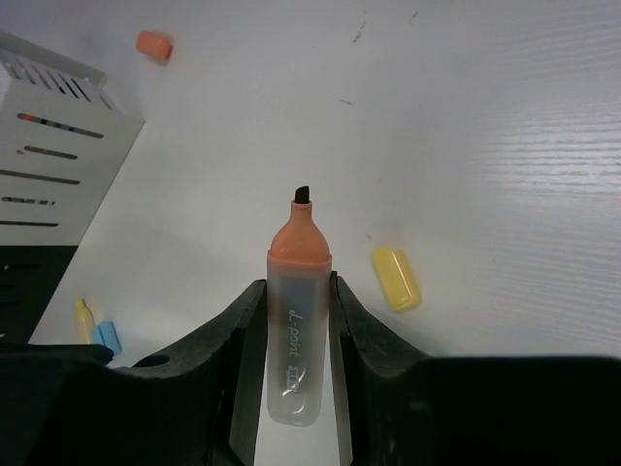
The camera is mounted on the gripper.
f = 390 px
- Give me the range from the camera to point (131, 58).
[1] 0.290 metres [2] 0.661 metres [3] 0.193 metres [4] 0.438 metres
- 4
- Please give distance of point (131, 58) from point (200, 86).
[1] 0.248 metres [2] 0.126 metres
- 2
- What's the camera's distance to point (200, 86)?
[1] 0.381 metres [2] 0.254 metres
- 1
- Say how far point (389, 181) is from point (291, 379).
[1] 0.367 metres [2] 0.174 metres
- 2
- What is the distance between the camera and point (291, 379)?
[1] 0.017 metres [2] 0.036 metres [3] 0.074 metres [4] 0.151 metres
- 4
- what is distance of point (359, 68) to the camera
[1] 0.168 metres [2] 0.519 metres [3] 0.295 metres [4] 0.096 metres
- 3
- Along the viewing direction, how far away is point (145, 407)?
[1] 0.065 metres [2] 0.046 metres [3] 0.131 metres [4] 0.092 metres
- 2
